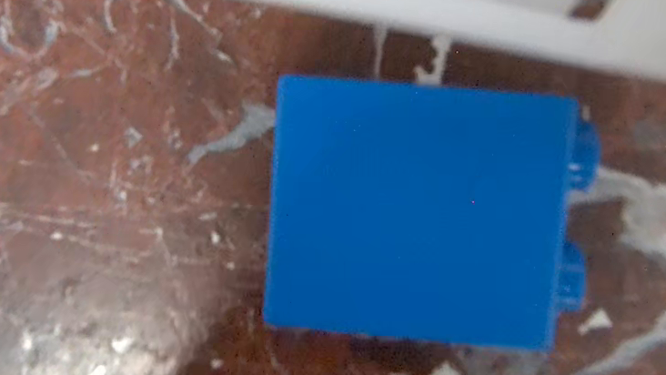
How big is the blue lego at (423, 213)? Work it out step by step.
Physical span ≈ 3.8 cm
Edges: (272, 201), (565, 225)
Span in pixels = √((565 - 272)² + (225 - 201)²) = 294 px
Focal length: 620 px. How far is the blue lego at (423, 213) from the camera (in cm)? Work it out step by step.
Depth = focal length × physical span / span in pixels = 620 × 3.8 / 294 = 8.0 cm
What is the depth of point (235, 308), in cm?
9.9
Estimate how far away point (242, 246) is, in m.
0.098
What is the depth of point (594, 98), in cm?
9.3
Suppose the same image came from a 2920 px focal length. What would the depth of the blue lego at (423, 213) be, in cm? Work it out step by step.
Depth = focal length × physical span / span in pixels = 2920 × 3.8 / 294 = 37.7 cm
